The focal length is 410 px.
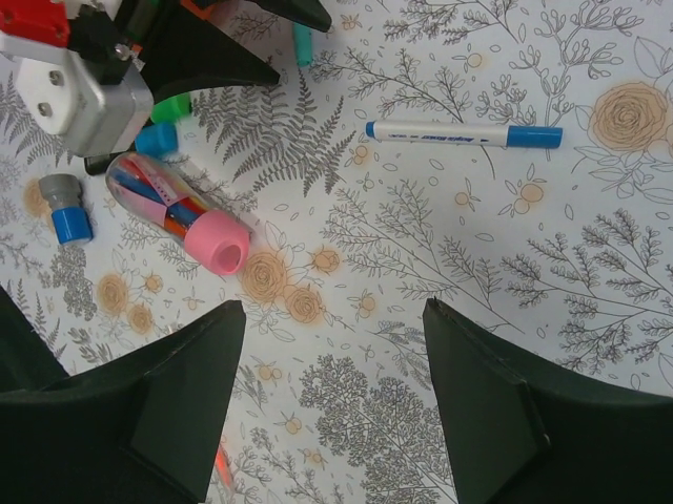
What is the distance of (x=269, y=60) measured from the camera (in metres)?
0.323

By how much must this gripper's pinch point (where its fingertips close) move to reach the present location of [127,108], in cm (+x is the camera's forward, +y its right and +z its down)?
(1.3, -8.2, -7.8)

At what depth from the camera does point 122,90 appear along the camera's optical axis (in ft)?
0.520

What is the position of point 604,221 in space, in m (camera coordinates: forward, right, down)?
(0.243, 0.159, -0.021)

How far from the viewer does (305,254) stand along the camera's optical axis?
1.042 feet

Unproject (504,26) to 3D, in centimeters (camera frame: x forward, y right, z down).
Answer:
(25.9, 10.6, -14.6)

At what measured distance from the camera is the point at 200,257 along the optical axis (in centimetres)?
30.6

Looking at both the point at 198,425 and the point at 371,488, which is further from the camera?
the point at 371,488

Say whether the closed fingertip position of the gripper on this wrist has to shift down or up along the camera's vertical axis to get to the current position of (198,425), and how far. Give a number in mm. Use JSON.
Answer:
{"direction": "down", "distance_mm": 23}

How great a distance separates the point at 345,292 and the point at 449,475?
146 mm

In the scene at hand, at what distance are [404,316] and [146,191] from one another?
0.217 m

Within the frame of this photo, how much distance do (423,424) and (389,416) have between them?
0.024 metres

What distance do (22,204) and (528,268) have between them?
500 millimetres

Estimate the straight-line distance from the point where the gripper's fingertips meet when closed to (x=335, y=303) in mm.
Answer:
161

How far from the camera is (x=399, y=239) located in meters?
0.290

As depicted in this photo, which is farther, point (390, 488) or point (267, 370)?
point (267, 370)

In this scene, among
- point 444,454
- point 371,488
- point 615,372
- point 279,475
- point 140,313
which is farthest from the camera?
point 140,313

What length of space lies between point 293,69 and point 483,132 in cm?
15.2

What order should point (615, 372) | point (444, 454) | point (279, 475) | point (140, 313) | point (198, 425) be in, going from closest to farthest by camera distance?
point (198, 425) < point (615, 372) < point (444, 454) < point (279, 475) < point (140, 313)

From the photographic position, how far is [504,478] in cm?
7.9

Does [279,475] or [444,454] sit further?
[279,475]

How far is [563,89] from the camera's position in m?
0.248

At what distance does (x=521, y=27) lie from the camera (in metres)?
0.255

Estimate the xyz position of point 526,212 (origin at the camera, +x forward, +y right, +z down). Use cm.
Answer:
(25.9, 11.9, -2.8)

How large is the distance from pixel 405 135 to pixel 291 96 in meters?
0.100

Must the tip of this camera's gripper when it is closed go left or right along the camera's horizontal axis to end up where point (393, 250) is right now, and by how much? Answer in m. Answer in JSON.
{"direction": "right", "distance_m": 0.041}

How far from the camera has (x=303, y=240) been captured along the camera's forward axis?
0.318m
